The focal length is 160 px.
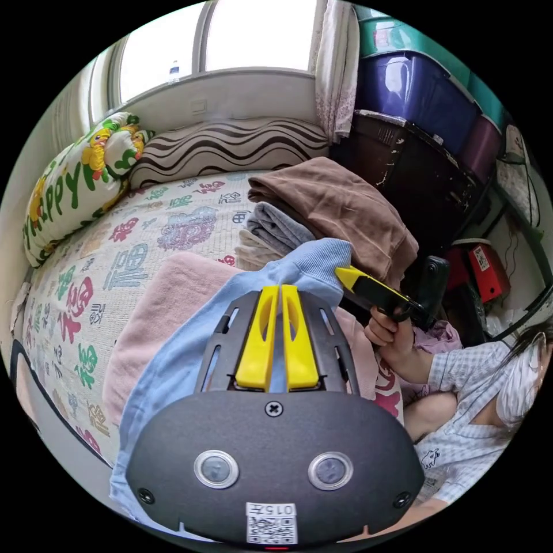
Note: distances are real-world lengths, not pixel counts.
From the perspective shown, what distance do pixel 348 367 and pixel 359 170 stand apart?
768 mm

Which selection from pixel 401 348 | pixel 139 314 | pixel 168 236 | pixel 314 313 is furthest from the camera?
pixel 168 236

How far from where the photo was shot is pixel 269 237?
30.7 cm

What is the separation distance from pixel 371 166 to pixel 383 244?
1.402ft

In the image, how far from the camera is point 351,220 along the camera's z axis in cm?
28.9

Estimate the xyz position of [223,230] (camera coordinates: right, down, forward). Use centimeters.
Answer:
(-14.5, -13.5, 40.0)

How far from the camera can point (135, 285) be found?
0.297 m

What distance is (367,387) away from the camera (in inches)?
7.93

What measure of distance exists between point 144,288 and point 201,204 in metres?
0.327

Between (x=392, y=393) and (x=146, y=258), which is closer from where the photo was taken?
(x=392, y=393)

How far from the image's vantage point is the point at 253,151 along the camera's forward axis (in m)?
0.560

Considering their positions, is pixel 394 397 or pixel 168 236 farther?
pixel 168 236

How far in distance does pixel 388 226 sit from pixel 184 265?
1.308 feet

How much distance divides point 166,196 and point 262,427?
74.6 cm

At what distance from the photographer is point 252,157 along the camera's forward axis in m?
0.580

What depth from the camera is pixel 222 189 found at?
527mm

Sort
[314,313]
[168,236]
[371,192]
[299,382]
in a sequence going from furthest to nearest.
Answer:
[168,236], [371,192], [314,313], [299,382]

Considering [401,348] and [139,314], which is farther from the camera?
[401,348]

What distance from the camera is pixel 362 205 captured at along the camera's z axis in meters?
0.289

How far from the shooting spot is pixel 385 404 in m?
0.198

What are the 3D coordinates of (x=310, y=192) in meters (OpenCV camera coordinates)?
(0.059, -0.167, 0.271)

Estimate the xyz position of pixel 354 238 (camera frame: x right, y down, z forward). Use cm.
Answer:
(14.4, -8.3, 28.1)

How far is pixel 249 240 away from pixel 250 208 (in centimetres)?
19.0
